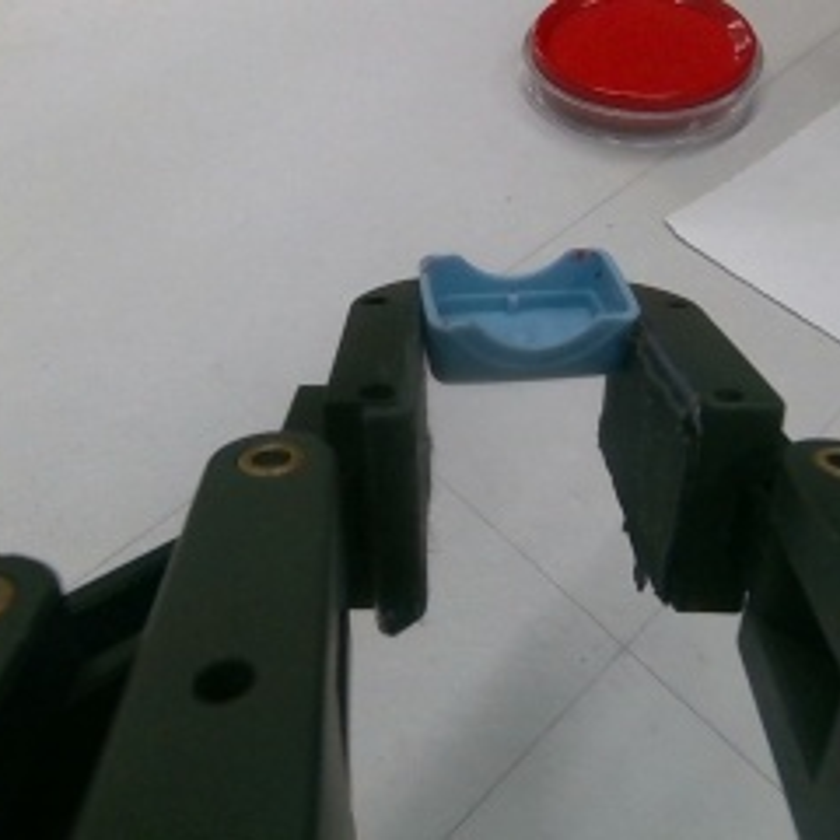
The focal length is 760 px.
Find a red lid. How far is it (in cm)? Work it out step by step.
Location: (631, 54)
Endpoints: (533, 56), (754, 56)
Apparent size = 754 - 533 = 221 px
Physical size ≈ 7.3 cm
Distance from the camera = focal length · physical size / apparent size = 760 · 7.3 / 221 = 25.1 cm
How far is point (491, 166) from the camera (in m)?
0.243
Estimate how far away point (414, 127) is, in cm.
25.6
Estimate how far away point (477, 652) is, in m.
0.154
